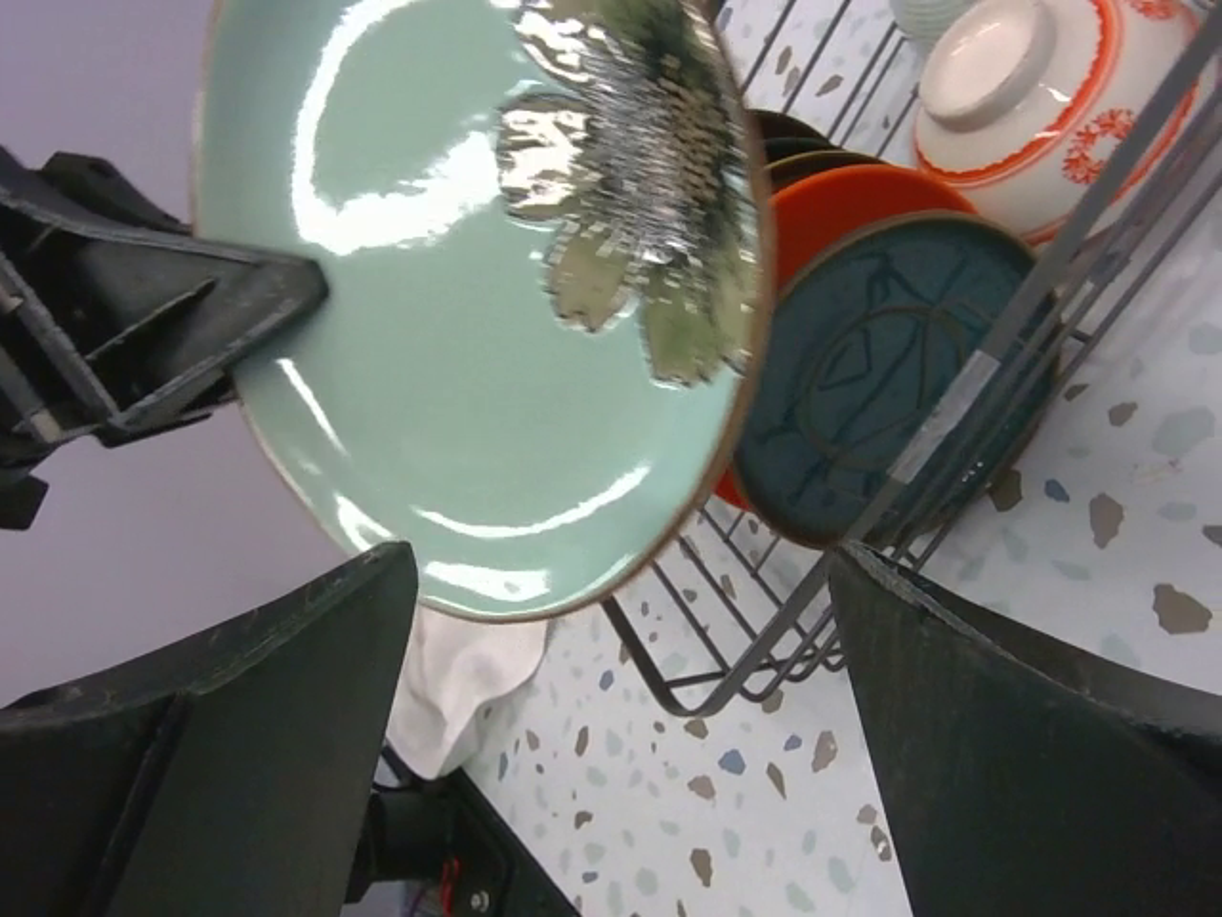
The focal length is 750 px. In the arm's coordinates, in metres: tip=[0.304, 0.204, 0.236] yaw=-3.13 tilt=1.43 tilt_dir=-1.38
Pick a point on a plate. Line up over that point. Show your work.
Plate: at (516, 182)
Spot straight below the gripper: (1105, 687)
Error right in the image ≈ -0.012 m
Error up in the image ≈ 0.098 m
Image right, in the arm's axes = (cos(yaw), sin(yaw)) = (cos(-3.13), sin(-3.13)) = (-1.000, -0.012)
Image up, in the arm's axes = (-sin(yaw), cos(yaw)) = (0.012, -1.000)
Move = error right · image right + error up · image up = -0.012 · (-1.000, -0.012) + 0.098 · (0.012, -1.000) = (0.013, -0.098) m
New position = tip + move = (0.304, 0.204) + (0.013, -0.098) = (0.317, 0.106) m
Length of the move = √(0.013² + (-0.098)²) = 0.099 m
Already lined up (within 0.02 m)? 0.099 ≥ 0.02, so no
